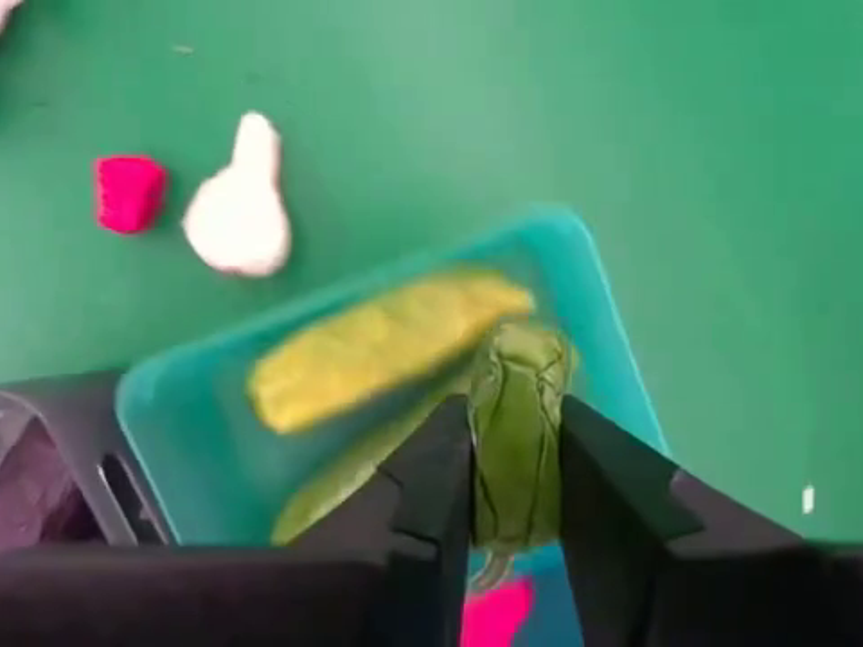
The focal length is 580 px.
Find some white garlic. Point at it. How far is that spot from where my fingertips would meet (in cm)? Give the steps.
Where the fingertips would meet: at (510, 425), depth ≈ 10.9 cm
White garlic: at (234, 214), depth ≈ 23.1 cm
Ahead = object depth - fingertip depth = 23.1 - 10.9 = 12.2 cm
Right of the fingertips ≈ -9.7 cm
Down from the fingertips ≈ -6.3 cm
Straight-line distance = √(ahead² + right² + down²) = √(12.2² + (-9.7)² + (-6.3)²) = 16.8 cm
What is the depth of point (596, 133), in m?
0.275
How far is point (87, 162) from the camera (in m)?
0.268
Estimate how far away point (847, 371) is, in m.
0.293
